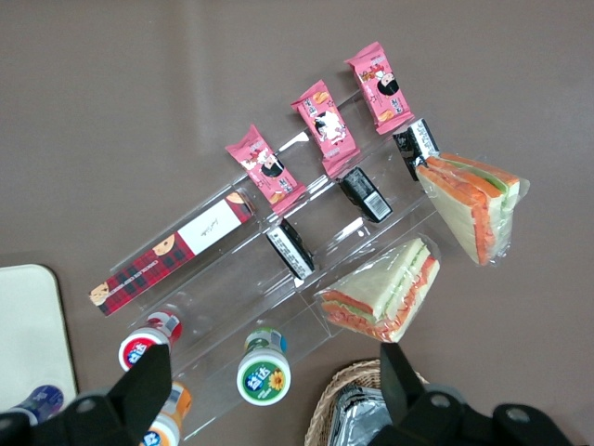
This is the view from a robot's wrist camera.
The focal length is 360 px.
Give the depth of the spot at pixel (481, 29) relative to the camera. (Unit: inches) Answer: 22.7 in.
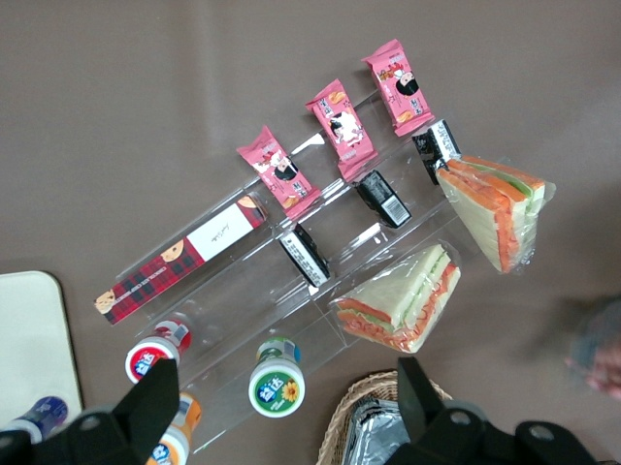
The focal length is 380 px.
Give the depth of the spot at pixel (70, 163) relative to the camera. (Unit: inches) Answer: 21.7 in.
